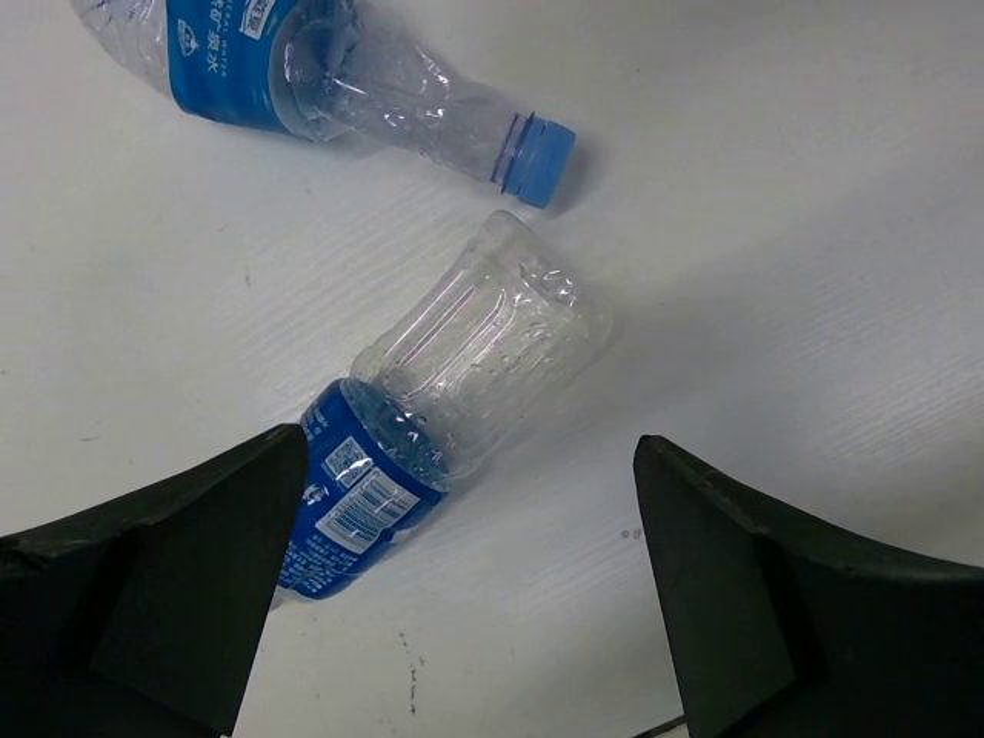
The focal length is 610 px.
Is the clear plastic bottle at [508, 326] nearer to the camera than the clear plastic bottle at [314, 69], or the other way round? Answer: clear plastic bottle at [314, 69]
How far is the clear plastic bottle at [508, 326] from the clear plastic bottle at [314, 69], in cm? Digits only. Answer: 12.6
